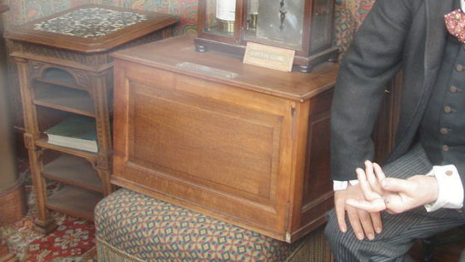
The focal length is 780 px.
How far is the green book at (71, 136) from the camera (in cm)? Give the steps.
Edges: (44, 132), (97, 142)
Physical span: about 22.0 cm
Span in the image = sqrt((97 - 44)^2 + (142 - 132)^2) = 54 px
Depth = focal length * physical span / span in the image = 780 * 22.0 / 54 = 317.8 cm
